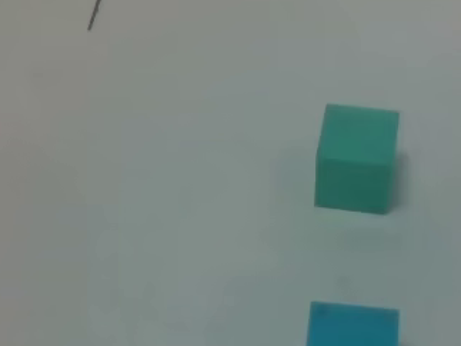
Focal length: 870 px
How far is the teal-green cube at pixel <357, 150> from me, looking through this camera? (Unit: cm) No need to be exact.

47 cm

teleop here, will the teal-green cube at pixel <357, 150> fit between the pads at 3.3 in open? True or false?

True

